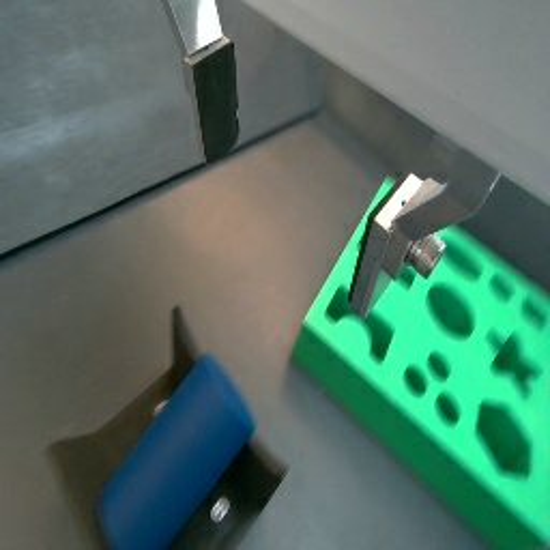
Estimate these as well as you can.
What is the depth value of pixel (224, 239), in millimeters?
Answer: 399 mm
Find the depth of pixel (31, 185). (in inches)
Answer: 13 in
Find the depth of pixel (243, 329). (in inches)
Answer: 14 in
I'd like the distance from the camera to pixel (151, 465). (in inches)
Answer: 8 in
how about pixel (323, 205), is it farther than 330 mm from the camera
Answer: Yep
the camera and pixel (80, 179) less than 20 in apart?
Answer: Yep
